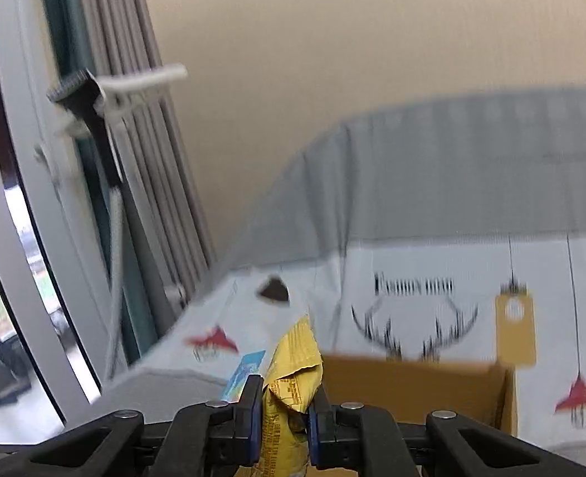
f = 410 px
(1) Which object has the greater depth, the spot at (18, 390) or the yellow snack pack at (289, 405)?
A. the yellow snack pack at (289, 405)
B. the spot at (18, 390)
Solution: B.
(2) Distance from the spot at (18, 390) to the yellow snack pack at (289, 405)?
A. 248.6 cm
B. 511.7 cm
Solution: A.
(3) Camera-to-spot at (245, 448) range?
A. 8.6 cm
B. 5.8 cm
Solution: A.
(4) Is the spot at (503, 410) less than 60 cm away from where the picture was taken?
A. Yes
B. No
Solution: A.
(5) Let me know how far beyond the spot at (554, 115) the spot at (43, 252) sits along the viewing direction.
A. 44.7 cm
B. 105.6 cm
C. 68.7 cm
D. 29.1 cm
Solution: A.
